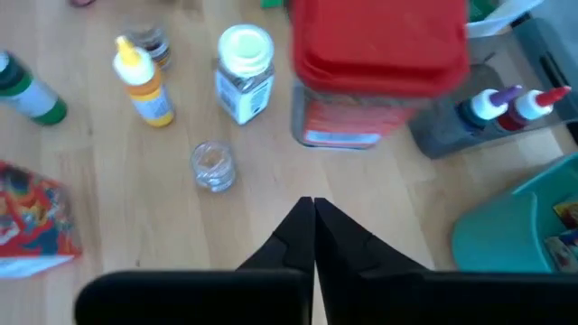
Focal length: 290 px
Panning which way, left or right, would bring the green bottle located at column 32, row 95 through the centre of the view before it exits?
left

Of the yellow squeeze bottle located at column 144, row 86 or the green bottle located at column 32, row 95, which would a left-moving sweep hit last?
the green bottle

